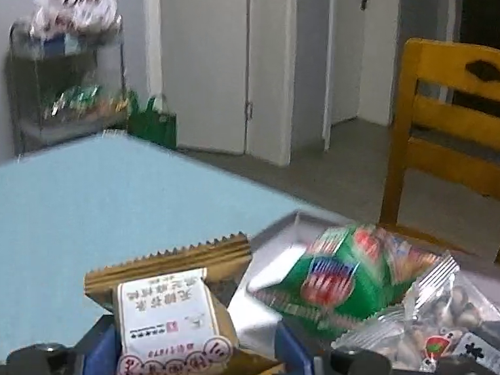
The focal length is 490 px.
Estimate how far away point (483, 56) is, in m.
0.98
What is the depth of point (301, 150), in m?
2.90
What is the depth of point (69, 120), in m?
1.52
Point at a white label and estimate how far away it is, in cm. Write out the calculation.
Location: (168, 321)
Edge pixels: (121, 341), (215, 319)
Size in the image = √((215 − 121)² + (341 − 319)²) = 97 px
True size ≈ 2.9 cm
Distance = focal length × true size ÷ size in the image = 490 × 2.9 ÷ 97 = 14.6 cm
